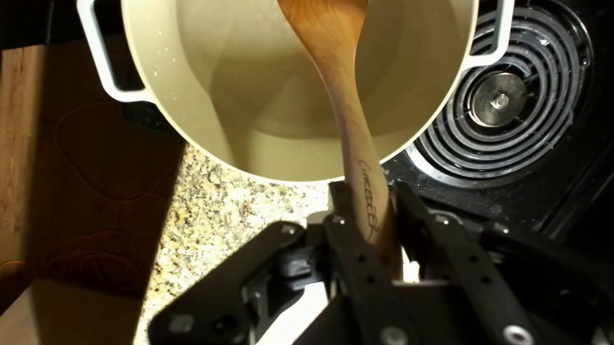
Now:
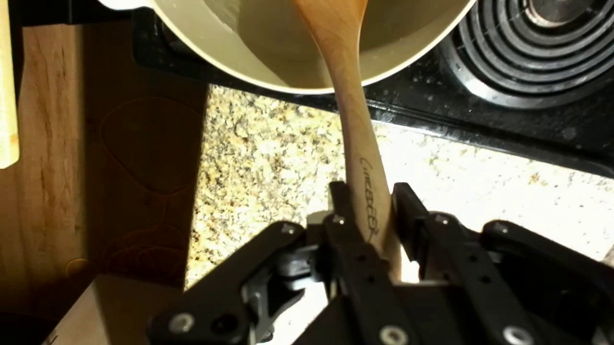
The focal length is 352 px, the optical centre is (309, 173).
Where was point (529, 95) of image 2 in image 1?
[467, 178]
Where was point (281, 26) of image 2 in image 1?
[263, 105]
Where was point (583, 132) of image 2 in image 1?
[507, 209]
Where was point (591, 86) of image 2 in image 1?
[515, 176]
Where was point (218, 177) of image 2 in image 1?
[188, 217]
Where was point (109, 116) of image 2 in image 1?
[67, 117]
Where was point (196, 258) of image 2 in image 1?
[156, 289]
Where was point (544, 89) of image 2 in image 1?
[479, 175]
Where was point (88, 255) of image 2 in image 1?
[25, 258]
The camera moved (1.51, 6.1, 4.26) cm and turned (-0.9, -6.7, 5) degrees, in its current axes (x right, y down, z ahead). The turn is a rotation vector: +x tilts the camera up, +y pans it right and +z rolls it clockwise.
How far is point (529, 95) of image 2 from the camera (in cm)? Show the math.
Match in image 1: (467, 178)
Lens distortion: small
With the camera's turn undone = (467, 178) rotated by (0.9, 6.7, -5) degrees = (519, 156)
Parallax in y = 156 - 95 = 61 px
Pixels from centre = 156 - 173 = -17 px
Depth = (focal length × move down - pixels from centre × move ahead) / parallax = (352 × 6.1 - (-17) × 4.26) / 61 = (2147.2 - (-72.42)) / 61 = 2219.62 / 61 = 36.4 cm
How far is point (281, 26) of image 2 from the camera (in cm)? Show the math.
Match in image 1: (263, 105)
Lens distortion: small
With the camera's turn undone = (263, 105) rotated by (0.9, 6.7, -5) degrees = (298, 102)
Parallax in y = 102 - 26 = 76 px
Pixels from centre = 102 - 173 = -71 px
Depth = (focal length × move down - pixels from centre × move ahead) / parallax = (352 × 6.1 - (-71) × 4.26) / 76 = (2147.2 - (-302.46)) / 76 = 2449.66 / 76 = 32.2 cm
